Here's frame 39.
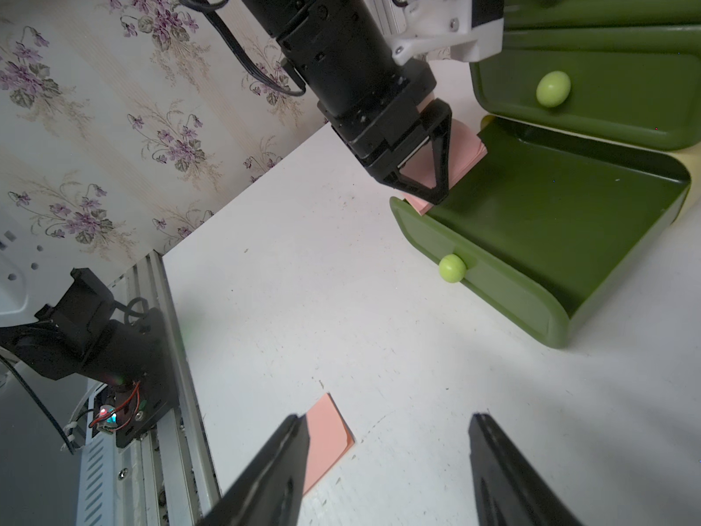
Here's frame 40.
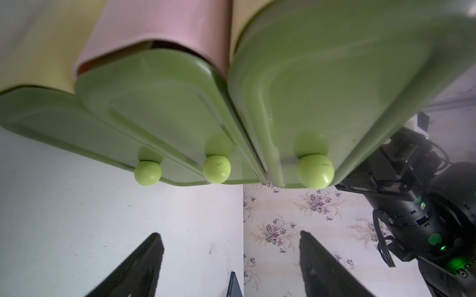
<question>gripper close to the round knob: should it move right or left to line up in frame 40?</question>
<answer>left</answer>
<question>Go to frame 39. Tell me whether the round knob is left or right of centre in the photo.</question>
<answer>right</answer>
